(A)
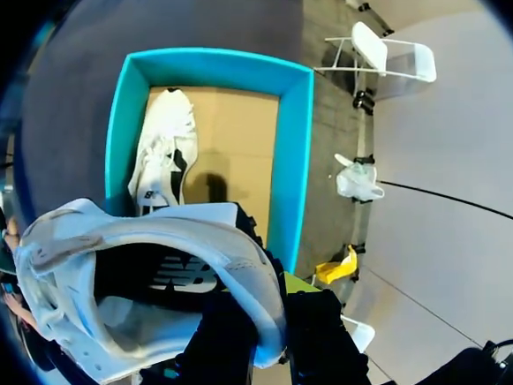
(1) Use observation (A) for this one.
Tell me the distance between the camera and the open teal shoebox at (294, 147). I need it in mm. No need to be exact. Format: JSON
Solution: {"result_mm": 304}
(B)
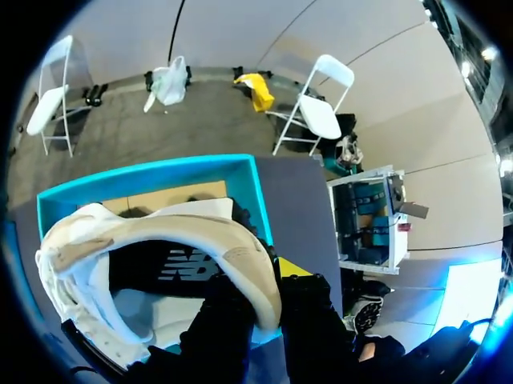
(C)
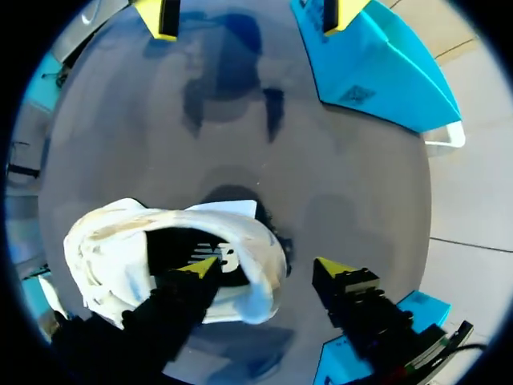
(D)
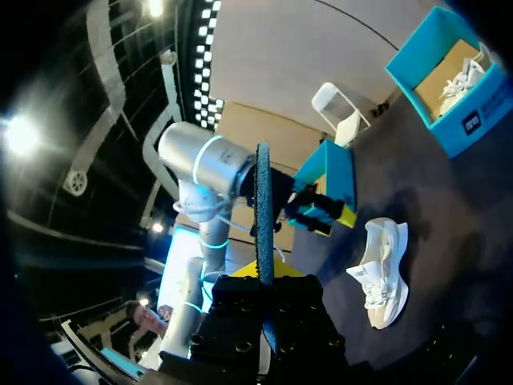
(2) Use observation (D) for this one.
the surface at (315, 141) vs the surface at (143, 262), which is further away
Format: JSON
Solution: {"result": "surface at (143, 262)"}
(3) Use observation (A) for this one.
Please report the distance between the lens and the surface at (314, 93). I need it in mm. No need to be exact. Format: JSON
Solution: {"result_mm": 1206}
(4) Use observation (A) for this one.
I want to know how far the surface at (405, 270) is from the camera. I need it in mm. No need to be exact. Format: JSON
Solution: {"result_mm": 967}
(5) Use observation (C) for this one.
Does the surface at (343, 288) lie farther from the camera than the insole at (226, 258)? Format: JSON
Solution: {"result": false}
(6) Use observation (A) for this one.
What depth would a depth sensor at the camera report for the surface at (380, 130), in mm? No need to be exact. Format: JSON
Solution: {"result_mm": 1195}
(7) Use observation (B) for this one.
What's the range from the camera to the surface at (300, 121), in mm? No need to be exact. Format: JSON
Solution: {"result_mm": 1483}
